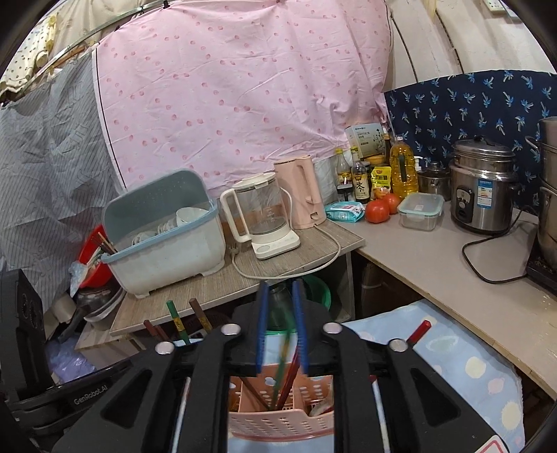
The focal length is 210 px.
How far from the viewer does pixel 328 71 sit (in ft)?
2.49

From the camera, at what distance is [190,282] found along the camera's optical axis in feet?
1.98

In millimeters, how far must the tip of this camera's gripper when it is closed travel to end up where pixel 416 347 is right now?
341

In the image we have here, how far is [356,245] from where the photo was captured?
1.914 feet

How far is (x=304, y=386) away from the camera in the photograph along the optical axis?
0.23m

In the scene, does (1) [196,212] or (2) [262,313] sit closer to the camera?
(2) [262,313]

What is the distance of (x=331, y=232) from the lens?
26.56 inches

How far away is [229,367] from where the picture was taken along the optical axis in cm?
6.3

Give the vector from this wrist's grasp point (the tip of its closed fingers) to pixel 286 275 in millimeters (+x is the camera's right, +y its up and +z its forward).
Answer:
(14, -60, 370)

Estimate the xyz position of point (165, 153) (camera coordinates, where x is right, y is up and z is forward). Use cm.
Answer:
(-42.2, 30.0, 67.7)

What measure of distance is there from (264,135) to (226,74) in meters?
0.30

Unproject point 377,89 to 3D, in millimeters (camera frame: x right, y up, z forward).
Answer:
(495, 738, 834)

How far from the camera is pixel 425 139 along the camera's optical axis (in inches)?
30.68

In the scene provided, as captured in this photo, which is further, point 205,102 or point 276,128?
point 276,128

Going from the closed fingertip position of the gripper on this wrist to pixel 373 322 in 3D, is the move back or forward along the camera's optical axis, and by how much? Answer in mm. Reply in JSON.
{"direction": "forward", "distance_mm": 262}

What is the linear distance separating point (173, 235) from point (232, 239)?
0.22 m

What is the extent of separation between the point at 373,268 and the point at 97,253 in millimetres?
1019

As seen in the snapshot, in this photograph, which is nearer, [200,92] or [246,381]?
[246,381]

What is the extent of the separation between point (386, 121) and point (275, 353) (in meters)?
1.16

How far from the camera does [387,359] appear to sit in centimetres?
6.1

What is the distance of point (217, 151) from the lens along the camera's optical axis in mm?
739

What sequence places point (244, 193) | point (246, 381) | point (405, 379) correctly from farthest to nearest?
point (244, 193) > point (246, 381) > point (405, 379)

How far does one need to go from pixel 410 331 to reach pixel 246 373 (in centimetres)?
40.4

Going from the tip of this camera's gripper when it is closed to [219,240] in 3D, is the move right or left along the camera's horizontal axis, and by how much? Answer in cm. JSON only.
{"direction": "left", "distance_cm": 17.6}

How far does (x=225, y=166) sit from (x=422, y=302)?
2.514 feet

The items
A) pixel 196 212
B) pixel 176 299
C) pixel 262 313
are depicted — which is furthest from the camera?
pixel 196 212

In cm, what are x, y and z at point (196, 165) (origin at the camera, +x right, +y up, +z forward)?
(-31.1, 25.6, 73.0)
